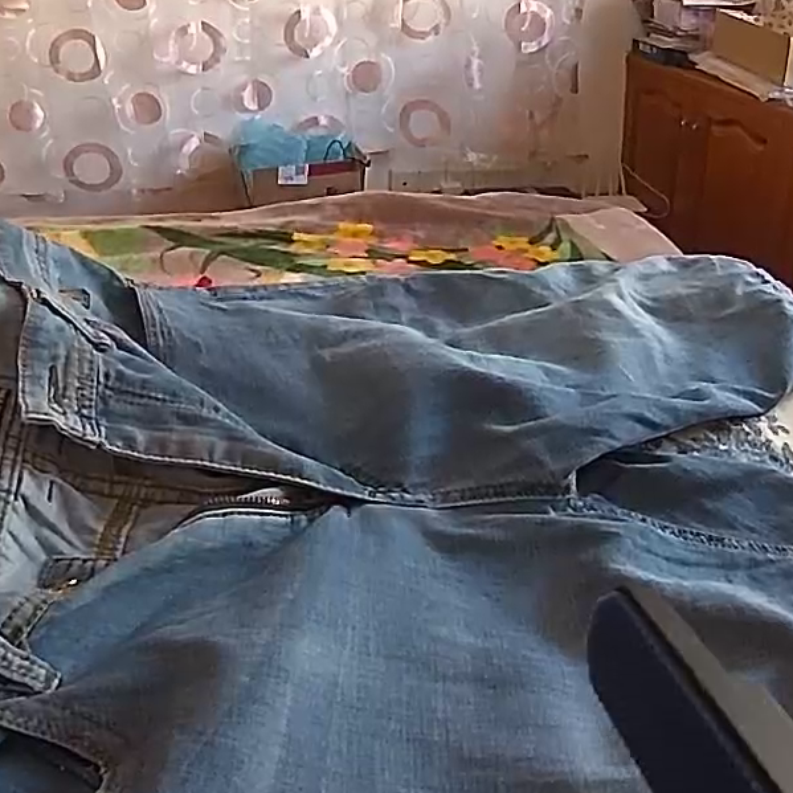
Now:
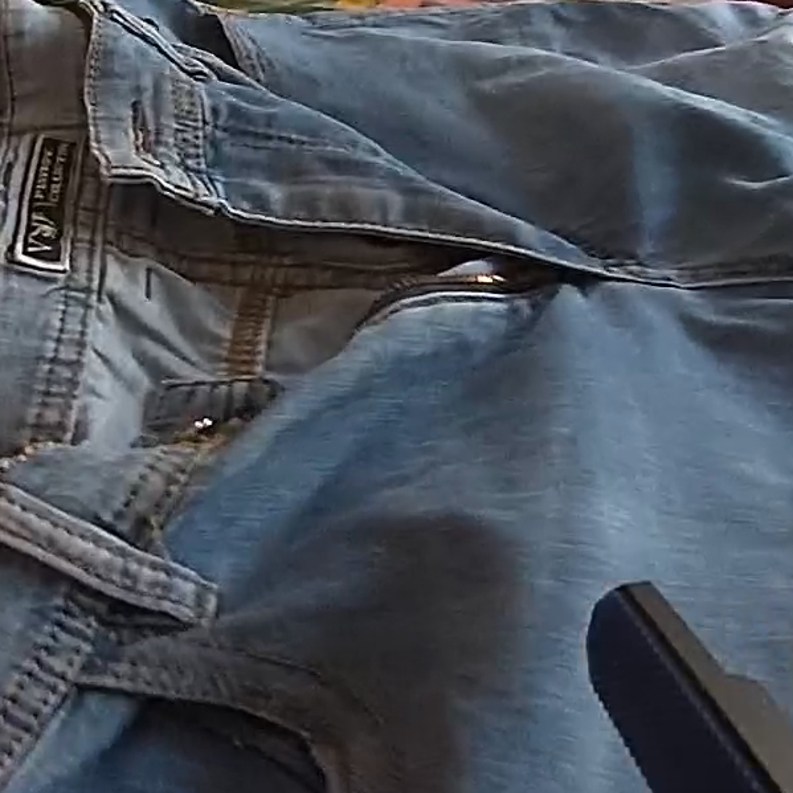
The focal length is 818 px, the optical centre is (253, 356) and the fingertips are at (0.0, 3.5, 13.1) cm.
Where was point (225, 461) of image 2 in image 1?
[70, 600]
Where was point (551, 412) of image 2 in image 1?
[286, 585]
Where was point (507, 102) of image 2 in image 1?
[334, 368]
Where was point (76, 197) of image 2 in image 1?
[7, 428]
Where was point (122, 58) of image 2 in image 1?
[46, 333]
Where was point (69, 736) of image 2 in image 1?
out of view
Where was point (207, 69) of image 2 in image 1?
[110, 340]
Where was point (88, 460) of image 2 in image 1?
out of view
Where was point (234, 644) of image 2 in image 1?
[64, 704]
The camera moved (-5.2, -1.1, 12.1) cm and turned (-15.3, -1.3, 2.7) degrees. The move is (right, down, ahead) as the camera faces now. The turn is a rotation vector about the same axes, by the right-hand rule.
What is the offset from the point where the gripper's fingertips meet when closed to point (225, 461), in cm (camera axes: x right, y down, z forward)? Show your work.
In image 1: (70, 600)
Lens distortion: too large to triangulate
Depth by eye ≈ 18.7 cm
Right of the camera = (x - centre x) × depth / focal length = (225 - 253) × 18.7 / 818 = -0.6 cm
Down from the camera = (y - centre y) × depth / focal length = (461 - 356) × 18.7 / 818 = 2.4 cm
Offset = (right, down, depth) - fingertips = (-0.6, 2.4, 18.7) - (0.0, 3.5, 13.1) = (-0.6, -1.1, 5.6) cm
Would closing now pinch that exact spot? no
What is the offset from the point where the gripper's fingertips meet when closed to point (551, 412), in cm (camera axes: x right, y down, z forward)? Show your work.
In image 1: (286, 585)
Lens distortion: small
Corrected for the turn = (286, 585) rotated by (15.3, 1.3, -2.7) degrees = (308, 359)
Shift in x = 308 - 551 = -243 px
Pixels from centre = 308 - 253 = 55 px
Depth = (focal length × move right - pixels from centre × move ahead) / shift = (818 × (-5.2) - 55 × 12.1) / (-243) = (-4253.6 - 665.5) / (-243) = -4919.1 / (-243) = 20.2 cm
Right of the camera ≈ 7.7 cm
Down from the camera ≈ 1.4 cm
Offset = (right, down, depth) - fingertips = (7.7, 1.4, 20.2) - (0.0, 3.5, 13.1) = (7.7, -2.1, 7.1) cm
Would closing now pinch that exact spot? no
